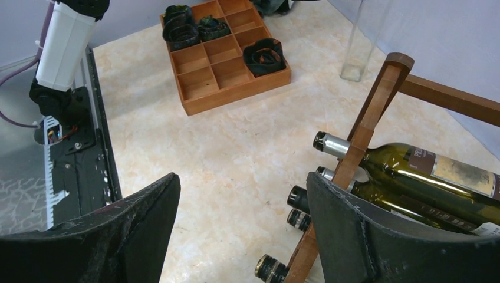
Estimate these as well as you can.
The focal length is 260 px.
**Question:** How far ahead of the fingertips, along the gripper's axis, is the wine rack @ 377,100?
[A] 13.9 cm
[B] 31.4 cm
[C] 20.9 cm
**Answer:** [A] 13.9 cm

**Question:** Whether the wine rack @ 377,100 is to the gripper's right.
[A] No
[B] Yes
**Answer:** [B] Yes

